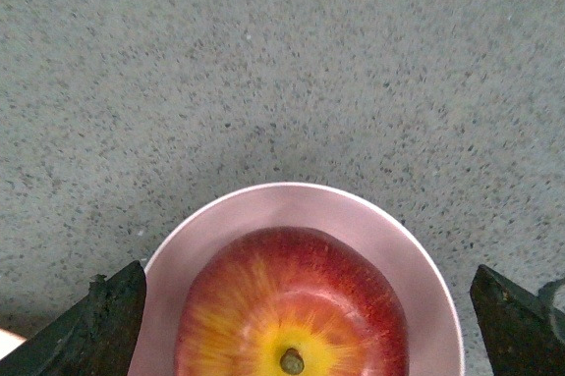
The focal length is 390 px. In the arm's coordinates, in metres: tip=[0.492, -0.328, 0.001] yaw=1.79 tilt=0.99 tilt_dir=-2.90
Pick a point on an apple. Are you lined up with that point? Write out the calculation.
Apple: at (291, 348)
Where the gripper would land if lowered straight down: (304, 286)
Offset right in the image ≈ -0.004 m
Offset up in the image ≈ -0.017 m
Image right, in the arm's axes = (cos(yaw), sin(yaw)) = (cos(1.79), sin(1.79)) = (-0.217, 0.976)
Image up, in the arm's axes = (-sin(yaw), cos(yaw)) = (-0.976, -0.217)
Move = offset right × image right + offset up × image up = -0.004 × (-0.217, 0.976) + (-0.017) × (-0.976, -0.217) = (0.017, 0.000) m
Goal = tip + move = (0.492, -0.328) + (0.017, 0.000) = (0.509, -0.328) m
Length of the move = √(0.017² + 0.000²) = 0.017 m
Lined up (within 0.02 m)? 0.017 < 0.02, so yes
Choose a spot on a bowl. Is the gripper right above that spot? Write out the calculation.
Bowl: at (280, 204)
Where the gripper would land if lowered straight down: (304, 286)
Offset right in the image ≈ -0.006 m
Offset up in the image ≈ 0.042 m
Image right, in the arm's axes = (cos(yaw), sin(yaw)) = (cos(1.79), sin(1.79)) = (-0.217, 0.976)
Image up, in the arm's axes = (-sin(yaw), cos(yaw)) = (-0.976, -0.217)
Move = offset right × image right + offset up × image up = -0.006 × (-0.217, 0.976) + 0.042 × (-0.976, -0.217) = (-0.040, -0.015) m
Goal = tip + move = (0.492, -0.328) + (-0.040, -0.015) = (0.452, -0.343) m
Length of the move = √((-0.040)² + (-0.015)²) = 0.043 m
Lined up (within 0.02 m)? 0.043 ≥ 0.02, so no
